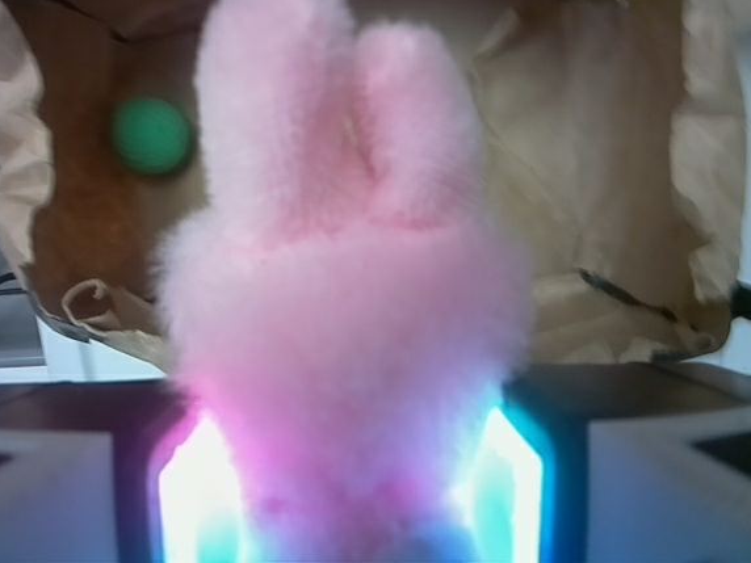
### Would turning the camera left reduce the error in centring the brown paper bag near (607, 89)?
no

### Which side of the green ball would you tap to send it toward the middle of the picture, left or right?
left

